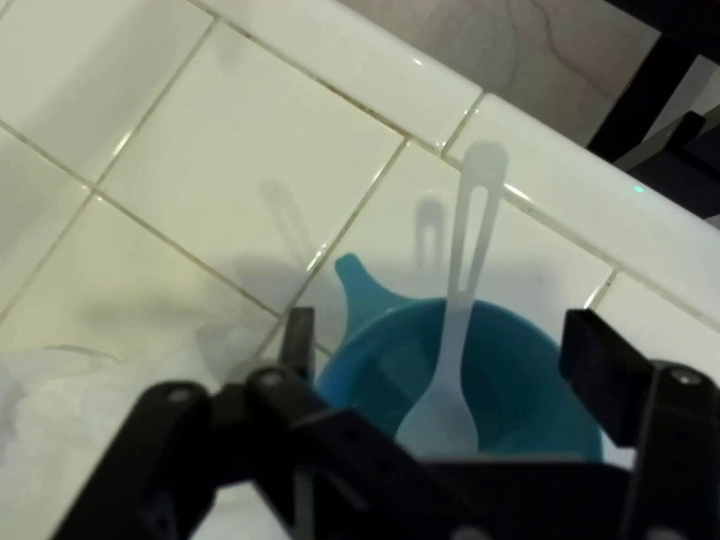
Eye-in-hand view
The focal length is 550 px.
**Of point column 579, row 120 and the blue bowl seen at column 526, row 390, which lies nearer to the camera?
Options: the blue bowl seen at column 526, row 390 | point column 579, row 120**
the blue bowl seen at column 526, row 390

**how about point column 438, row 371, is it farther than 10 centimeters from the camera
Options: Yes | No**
Yes

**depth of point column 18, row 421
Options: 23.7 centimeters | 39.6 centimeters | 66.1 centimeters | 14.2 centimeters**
23.7 centimeters

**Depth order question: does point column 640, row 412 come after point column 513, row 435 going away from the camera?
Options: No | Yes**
No

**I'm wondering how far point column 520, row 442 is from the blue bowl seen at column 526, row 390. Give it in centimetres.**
2.2 centimeters

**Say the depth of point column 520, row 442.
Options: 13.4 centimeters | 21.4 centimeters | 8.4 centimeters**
21.4 centimeters

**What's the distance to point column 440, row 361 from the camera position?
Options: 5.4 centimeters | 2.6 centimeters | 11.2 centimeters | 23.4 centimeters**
23.4 centimeters

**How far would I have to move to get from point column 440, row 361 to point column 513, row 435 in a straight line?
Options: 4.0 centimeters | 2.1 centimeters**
4.0 centimeters

